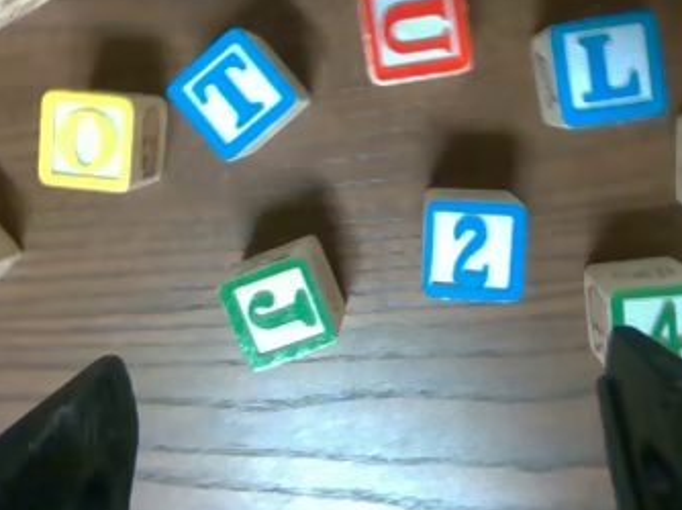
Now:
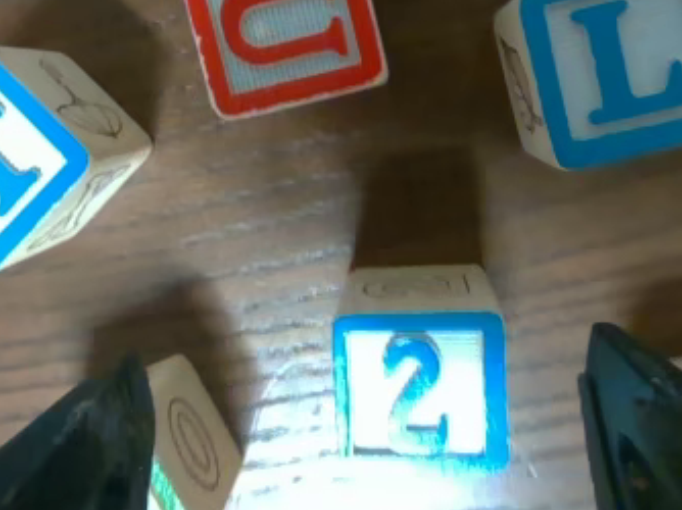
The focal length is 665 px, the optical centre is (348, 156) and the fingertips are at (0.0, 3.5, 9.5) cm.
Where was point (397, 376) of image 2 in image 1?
[461, 240]
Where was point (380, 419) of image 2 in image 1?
[449, 265]
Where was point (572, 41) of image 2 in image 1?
[578, 55]
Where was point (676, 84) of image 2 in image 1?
[634, 83]
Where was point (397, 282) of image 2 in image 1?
[460, 194]
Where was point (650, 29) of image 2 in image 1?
[622, 51]
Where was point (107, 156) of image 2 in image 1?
[300, 100]
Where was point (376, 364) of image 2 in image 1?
[450, 233]
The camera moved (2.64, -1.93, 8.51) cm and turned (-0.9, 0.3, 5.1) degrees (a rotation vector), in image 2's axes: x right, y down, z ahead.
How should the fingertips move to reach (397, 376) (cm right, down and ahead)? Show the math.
Same point in image 1: (461, 240)
Lens distortion: small
Corrected for the turn = (461, 240) rotated by (0.9, -0.3, -5.1) degrees = (464, 219)
Disparity in y = 219 − 376 = -157 px
Pixels from centre = 219 − 156 = 63 px
Depth = (focal length × move down − pixels from centre × move ahead) ÷ disparity = (665 × (-1.93) − 63 × 8.51) ÷ (-157) = (-1283.45 − 536.13) ÷ (-157) = -1819.58 ÷ (-157) = 11.6 cm
Right of the camera = (x − centre x) × depth ÷ focal length = (397 − 348) × 11.6 ÷ 665 = 0.9 cm
Down from the camera = (y − centre y) × depth ÷ focal length = (376 − 156) × 11.6 ÷ 665 = 3.8 cm
Offset = (right, down, depth) − fingertips = (0.9, 3.8, 11.6) − (0.0, 3.5, 9.5) = (0.9, 0.3, 2.1) cm
Between the fingers? no
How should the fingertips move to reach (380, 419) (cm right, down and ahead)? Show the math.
Same point in image 1: (449, 265)
Lens distortion: small
Corrected for the turn = (449, 265) rotated by (0.9, -0.3, -5.1) degrees = (454, 245)
Disparity in y = 245 − 419 = -174 px
Pixels from centre = 245 − 156 = 89 px
Depth = (focal length × move down − pixels from centre × move ahead) ÷ disparity = (665 × (-1.93) − 89 × 8.51) ÷ (-174) = (-1283.45 − 757.39) ÷ (-174) = -2040.84 ÷ (-174) = 11.7 cm
Right of the camera = (x − centre x) × depth ÷ focal length = (380 − 348) × 11.7 ÷ 665 = 0.6 cm
Down from the camera = (y − centre y) × depth ÷ focal length = (419 − 156) × 11.7 ÷ 665 = 4.6 cm
Offset = (right, down, depth) − fingertips = (0.6, 4.6, 11.7) − (0.0, 3.5, 9.5) = (0.6, 1.1, 2.2) cm
Between the fingers? no
